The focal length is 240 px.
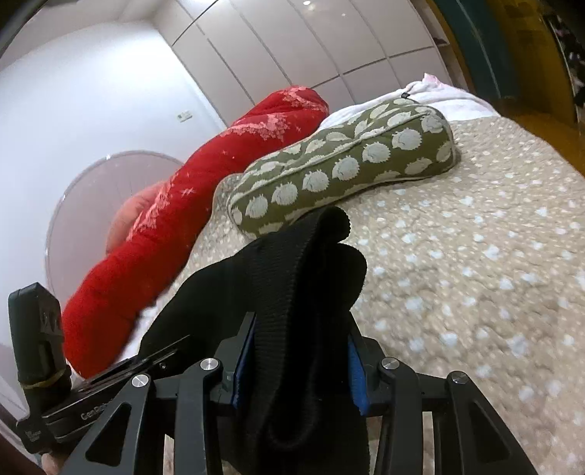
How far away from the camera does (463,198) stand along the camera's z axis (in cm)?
23.9

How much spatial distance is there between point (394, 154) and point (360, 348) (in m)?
0.286

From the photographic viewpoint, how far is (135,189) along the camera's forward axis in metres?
1.351

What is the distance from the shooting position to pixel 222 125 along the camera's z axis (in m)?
2.235

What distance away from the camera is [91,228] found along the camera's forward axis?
3.438ft

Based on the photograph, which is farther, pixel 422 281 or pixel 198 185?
pixel 198 185

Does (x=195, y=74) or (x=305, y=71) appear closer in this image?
(x=305, y=71)

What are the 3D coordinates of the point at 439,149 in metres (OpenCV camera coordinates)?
(0.206, -0.129, 0.273)

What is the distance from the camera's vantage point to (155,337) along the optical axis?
0.540 feet

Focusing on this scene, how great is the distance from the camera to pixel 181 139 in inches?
70.74

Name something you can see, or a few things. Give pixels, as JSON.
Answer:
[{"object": "layered fabric", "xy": [292, 293]}]

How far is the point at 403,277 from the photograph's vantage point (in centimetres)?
21.1

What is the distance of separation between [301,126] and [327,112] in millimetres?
341

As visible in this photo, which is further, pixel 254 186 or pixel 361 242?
pixel 254 186

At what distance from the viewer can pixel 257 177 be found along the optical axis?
38.9 cm

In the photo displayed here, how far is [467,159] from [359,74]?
1.743 metres

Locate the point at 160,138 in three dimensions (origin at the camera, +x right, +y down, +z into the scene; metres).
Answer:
(-1.084, -0.837, 1.630)

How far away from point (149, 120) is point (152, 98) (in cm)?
26.2
